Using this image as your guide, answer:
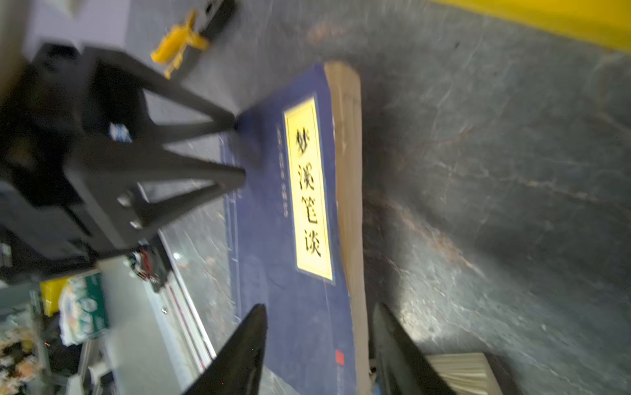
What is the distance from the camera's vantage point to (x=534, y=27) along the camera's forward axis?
0.102 metres

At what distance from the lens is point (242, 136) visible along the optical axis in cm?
17.7

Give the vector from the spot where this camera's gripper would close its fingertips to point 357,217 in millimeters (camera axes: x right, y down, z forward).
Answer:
(23, -37, 28)

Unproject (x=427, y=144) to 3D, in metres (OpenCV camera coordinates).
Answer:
(0.064, -0.025, 0.130)

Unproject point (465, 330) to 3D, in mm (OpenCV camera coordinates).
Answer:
(83, 74, 125)

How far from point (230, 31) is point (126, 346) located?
2.114 feet

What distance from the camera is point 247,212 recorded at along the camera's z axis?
0.182 meters

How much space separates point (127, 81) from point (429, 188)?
0.649ft

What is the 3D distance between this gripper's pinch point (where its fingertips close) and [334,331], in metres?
0.040

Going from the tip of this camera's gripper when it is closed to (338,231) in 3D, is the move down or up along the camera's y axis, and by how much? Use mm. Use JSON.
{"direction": "up", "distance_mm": 31}

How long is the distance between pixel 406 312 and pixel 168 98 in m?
0.209

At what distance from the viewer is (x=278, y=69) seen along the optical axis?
0.633 ft

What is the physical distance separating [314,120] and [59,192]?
13.5 cm

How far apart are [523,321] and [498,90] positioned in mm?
109

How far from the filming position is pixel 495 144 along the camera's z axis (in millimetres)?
113

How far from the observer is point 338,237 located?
0.379ft

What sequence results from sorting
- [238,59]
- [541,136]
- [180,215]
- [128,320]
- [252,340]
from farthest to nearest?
[128,320], [238,59], [180,215], [541,136], [252,340]

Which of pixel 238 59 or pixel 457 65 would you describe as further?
pixel 238 59

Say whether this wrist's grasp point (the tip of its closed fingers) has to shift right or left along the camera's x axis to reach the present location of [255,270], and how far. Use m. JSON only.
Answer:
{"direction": "left", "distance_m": 0.049}

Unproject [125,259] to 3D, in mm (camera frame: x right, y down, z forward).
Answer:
(-407, 135, 463)

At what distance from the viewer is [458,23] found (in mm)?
118

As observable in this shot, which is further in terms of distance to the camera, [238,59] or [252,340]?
[238,59]

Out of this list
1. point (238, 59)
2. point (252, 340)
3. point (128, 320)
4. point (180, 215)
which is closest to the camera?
point (252, 340)

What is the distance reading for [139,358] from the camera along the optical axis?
0.445 meters

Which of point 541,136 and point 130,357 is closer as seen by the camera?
point 541,136

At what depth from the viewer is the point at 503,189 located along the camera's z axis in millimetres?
112

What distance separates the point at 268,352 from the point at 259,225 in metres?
0.092
